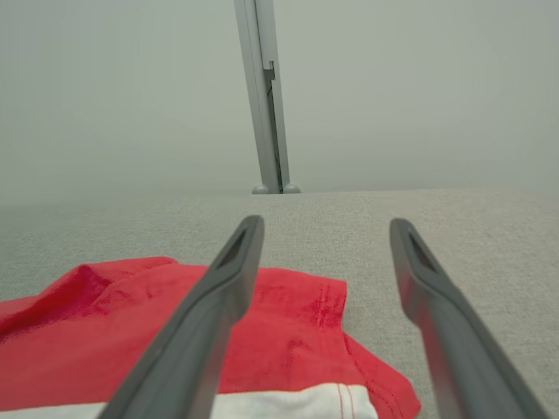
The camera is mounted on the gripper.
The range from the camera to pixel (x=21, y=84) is 70.2 cm.
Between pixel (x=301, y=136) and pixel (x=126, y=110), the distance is 35.4 cm.
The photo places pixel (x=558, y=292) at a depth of 21.6 cm.
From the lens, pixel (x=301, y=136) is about 66.0 cm away.
